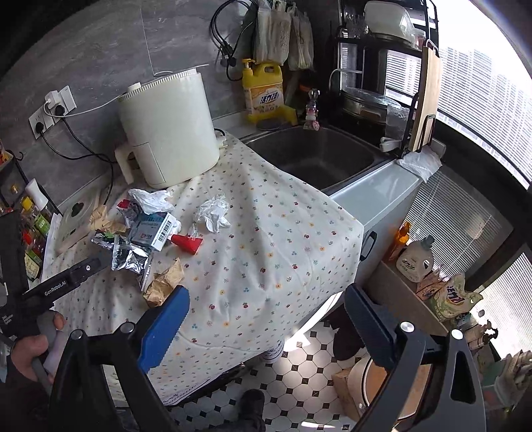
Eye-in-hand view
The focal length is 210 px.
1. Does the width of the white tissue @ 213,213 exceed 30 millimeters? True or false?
true
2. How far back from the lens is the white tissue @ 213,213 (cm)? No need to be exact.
roughly 34 centimeters
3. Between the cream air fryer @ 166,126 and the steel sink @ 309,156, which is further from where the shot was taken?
the steel sink
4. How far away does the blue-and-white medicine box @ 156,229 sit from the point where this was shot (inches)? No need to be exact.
roughly 12 inches
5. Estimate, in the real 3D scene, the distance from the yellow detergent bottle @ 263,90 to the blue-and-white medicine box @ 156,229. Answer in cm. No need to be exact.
roughly 55 centimeters
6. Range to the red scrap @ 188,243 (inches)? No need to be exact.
roughly 12 inches
